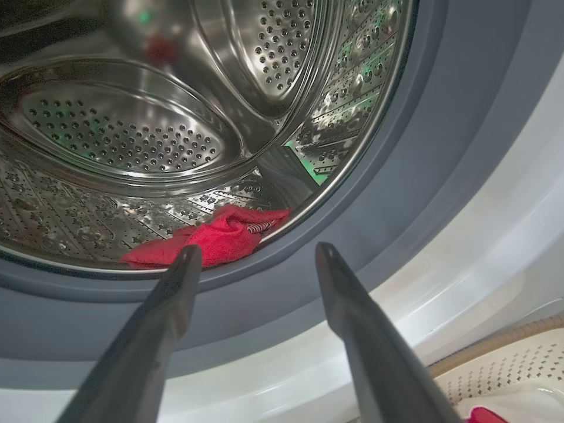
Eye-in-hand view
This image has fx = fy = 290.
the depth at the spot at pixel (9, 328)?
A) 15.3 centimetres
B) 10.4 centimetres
A
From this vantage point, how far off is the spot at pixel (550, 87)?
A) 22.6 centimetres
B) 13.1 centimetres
B
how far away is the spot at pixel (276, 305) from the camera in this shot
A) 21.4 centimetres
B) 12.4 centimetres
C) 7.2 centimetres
A
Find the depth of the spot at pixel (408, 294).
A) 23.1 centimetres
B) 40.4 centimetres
A
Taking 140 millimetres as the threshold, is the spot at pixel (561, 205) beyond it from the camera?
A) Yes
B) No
A
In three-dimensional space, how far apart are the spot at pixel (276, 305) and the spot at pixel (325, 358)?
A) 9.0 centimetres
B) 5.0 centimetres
A
